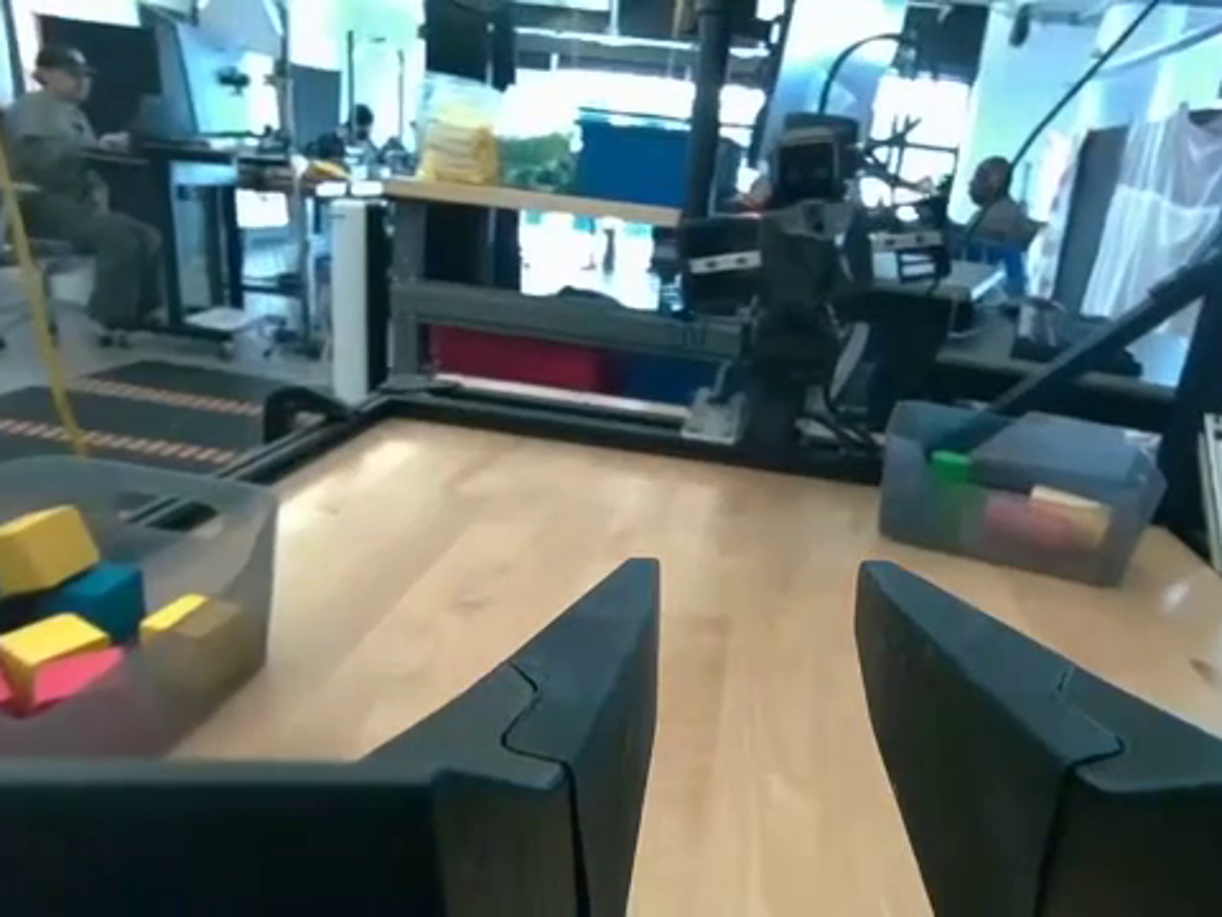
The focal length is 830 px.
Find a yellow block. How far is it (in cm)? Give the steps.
Pixel: (39, 548)
Opposite edges: (23, 518), (52, 586)
Size in the image = √((52 - 23)² + (586 - 518)²) = 74 px
Physical size ≈ 3.4 cm
Distance = focal length × physical size / size in the image = 830 × 3.4 / 74 = 38.1 cm
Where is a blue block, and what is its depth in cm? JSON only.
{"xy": [100, 594], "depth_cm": 38.9}
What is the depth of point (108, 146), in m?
3.569
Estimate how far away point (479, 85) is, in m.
2.895
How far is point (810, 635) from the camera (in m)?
0.485
